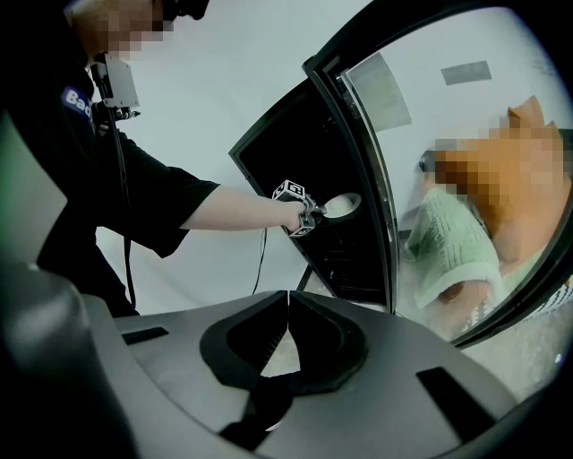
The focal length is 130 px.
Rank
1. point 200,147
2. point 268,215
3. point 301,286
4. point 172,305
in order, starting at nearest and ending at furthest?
point 268,215 → point 172,305 → point 200,147 → point 301,286

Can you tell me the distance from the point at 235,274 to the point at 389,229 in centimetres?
71.3

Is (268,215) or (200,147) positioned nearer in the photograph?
(268,215)

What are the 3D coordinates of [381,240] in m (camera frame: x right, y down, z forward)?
(0.230, 0.035, 0.291)

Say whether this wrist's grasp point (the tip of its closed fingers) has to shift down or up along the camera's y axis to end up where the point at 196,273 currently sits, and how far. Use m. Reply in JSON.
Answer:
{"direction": "down", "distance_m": 0.173}

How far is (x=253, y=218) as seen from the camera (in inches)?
11.28

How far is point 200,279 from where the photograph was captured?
0.562 metres

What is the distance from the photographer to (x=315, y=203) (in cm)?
43.6

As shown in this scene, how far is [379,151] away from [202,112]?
0.973m

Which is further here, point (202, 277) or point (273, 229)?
point (273, 229)

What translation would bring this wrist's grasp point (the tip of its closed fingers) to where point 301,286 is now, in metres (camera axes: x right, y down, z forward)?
(0.117, 0.440, 0.941)

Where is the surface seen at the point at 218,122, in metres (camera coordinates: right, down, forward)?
(-0.431, -0.650, 0.669)

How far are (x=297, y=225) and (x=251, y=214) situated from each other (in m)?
0.138

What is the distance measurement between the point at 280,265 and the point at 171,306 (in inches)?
26.22

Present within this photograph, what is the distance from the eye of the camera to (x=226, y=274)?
0.650 metres

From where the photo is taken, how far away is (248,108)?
2.237 feet

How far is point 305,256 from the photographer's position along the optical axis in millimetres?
632

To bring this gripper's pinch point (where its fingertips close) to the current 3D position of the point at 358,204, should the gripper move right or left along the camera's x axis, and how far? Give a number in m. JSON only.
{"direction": "right", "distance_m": 0.240}

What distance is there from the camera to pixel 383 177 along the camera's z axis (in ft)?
0.676

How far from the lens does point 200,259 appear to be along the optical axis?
0.567m

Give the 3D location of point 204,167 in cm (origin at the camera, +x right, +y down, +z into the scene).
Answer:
(-45.4, -32.2, 63.6)

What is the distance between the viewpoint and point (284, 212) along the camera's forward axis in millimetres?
342

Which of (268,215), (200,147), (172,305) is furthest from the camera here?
(200,147)

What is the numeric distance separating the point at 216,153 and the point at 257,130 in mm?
534

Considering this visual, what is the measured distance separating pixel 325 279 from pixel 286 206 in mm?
567

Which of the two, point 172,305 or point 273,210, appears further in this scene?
point 172,305

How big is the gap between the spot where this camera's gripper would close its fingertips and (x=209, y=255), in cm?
62.1
